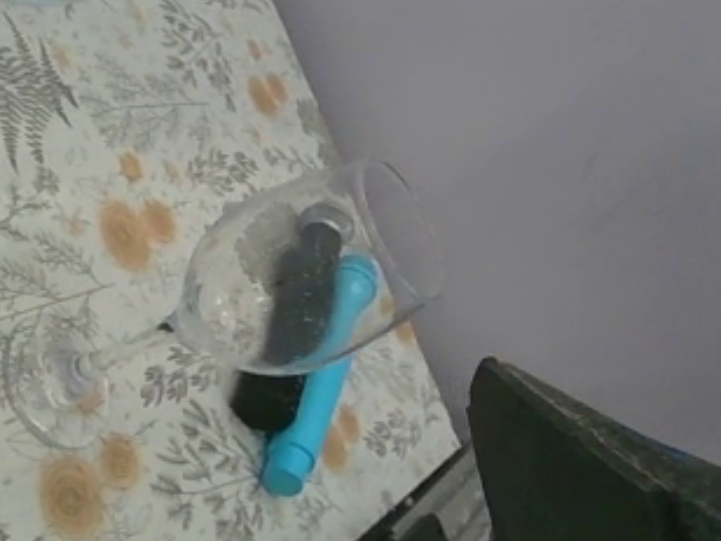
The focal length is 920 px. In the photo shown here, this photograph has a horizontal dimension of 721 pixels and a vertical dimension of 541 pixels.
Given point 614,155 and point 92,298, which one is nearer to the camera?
point 92,298

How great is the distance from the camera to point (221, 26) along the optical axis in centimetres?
76.3

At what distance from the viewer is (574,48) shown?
843 millimetres

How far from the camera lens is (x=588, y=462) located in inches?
4.33

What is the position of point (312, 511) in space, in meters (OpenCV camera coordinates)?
(-0.032, 0.157, 0.601)

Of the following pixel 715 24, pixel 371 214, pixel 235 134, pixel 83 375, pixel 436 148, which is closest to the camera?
pixel 371 214

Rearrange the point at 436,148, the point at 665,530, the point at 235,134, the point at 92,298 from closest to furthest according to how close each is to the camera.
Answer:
1. the point at 665,530
2. the point at 92,298
3. the point at 235,134
4. the point at 436,148

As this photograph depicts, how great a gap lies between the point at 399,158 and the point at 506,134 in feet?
0.34

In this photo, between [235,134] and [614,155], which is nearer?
[235,134]

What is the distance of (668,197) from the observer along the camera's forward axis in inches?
32.59

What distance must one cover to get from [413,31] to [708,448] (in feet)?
1.49

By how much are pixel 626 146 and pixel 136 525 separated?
22.15 inches

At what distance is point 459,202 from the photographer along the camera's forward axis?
2.934 ft

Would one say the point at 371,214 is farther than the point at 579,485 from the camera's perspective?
Yes

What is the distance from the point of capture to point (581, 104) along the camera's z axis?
845 mm

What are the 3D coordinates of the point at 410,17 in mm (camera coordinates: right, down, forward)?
(46, -241, 893)

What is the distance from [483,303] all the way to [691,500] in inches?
31.76

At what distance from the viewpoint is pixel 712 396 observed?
2.724ft

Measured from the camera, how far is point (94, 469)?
441 mm

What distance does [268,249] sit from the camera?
353mm

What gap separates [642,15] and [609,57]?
42 millimetres

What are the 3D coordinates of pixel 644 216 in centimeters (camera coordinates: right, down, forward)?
(24.0, -4.6, 83.6)

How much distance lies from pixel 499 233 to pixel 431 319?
4.20 inches
